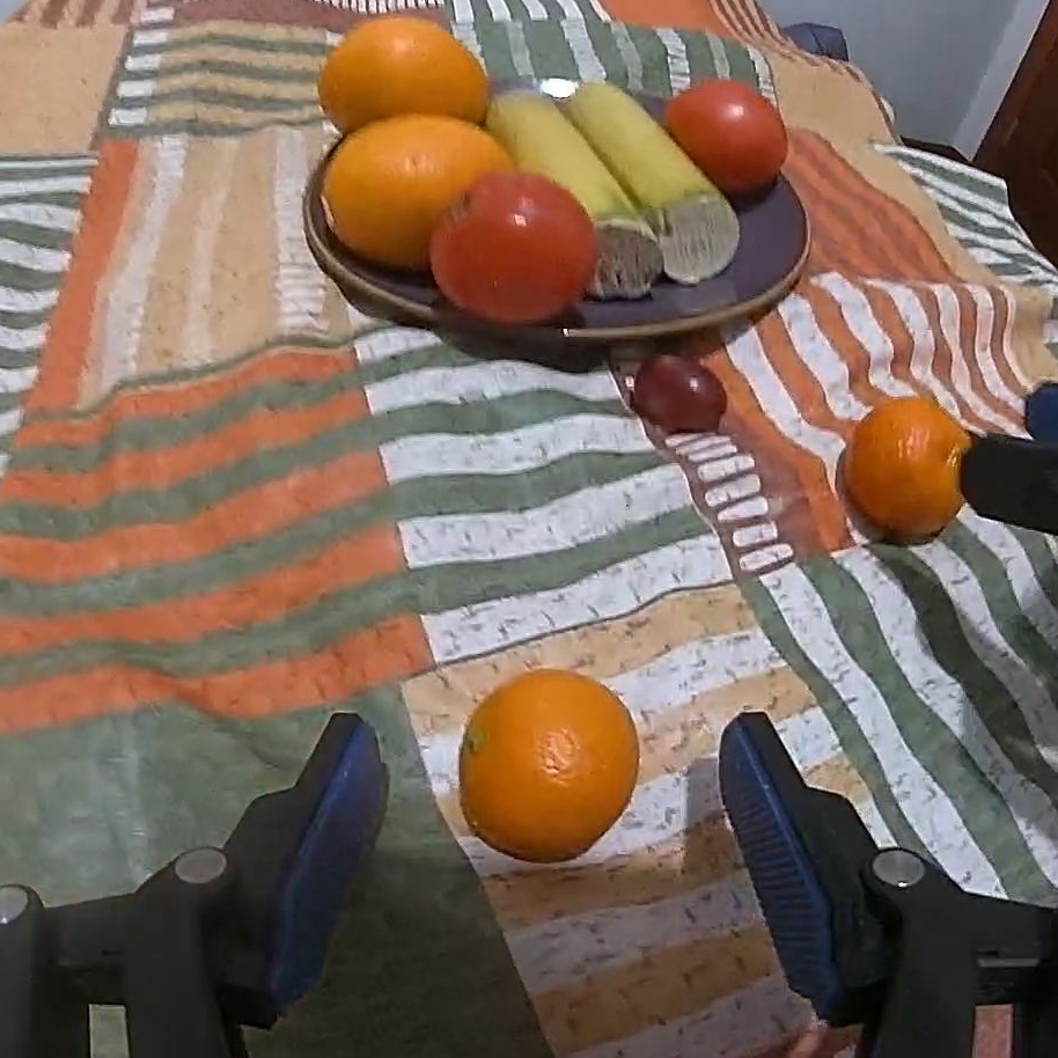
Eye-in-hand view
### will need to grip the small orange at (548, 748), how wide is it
3.1cm

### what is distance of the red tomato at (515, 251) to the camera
17.1cm

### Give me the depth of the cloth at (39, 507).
15.9cm

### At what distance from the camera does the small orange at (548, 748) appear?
11.5cm

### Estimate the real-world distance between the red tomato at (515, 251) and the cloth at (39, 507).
14.7cm

